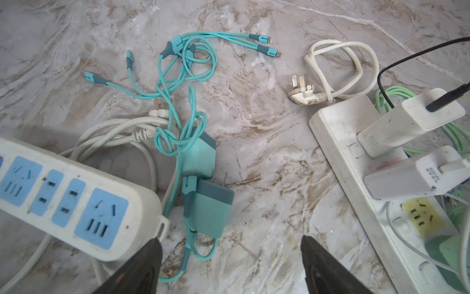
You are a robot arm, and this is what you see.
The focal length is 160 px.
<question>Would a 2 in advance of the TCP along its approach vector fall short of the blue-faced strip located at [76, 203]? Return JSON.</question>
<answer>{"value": false}</answer>
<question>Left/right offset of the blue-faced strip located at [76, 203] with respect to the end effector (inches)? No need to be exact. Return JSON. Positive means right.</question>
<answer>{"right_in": -5}</answer>
